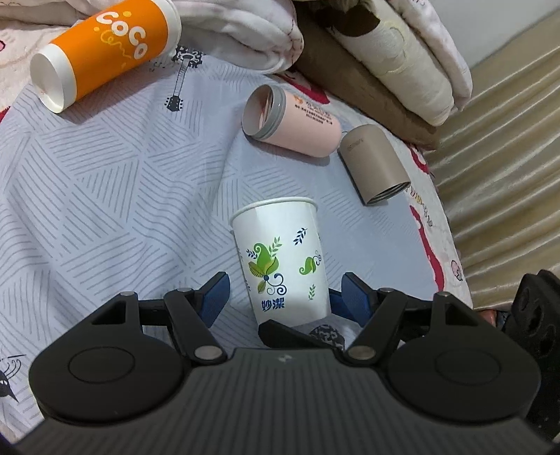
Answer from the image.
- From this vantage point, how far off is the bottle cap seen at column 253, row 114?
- I can't see the bottle cap here.
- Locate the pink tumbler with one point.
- column 294, row 118
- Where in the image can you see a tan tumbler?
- column 376, row 164
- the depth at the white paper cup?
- 157 mm or so.
